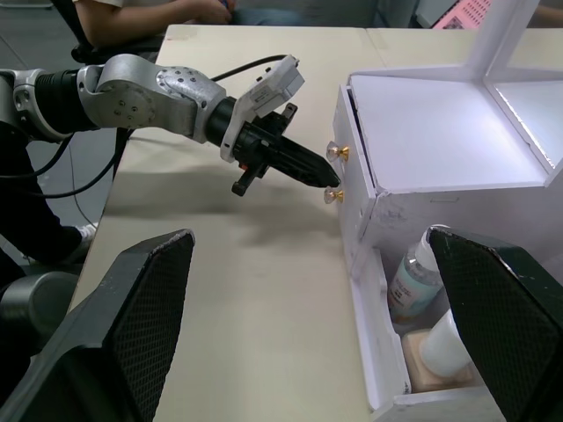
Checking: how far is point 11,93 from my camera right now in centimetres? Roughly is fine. Point 11,93 sits about 31 cm away.
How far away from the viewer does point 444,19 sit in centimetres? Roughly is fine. The camera is 118 cm from point 444,19.
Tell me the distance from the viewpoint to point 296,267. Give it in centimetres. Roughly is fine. 31 cm, roughly.
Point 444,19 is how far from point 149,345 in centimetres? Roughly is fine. 143 cm
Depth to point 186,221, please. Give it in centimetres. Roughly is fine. It's about 34 cm away.
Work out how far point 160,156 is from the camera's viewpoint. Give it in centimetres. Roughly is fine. The depth is 40 cm.
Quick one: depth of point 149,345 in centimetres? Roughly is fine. I'd estimate 7 cm.
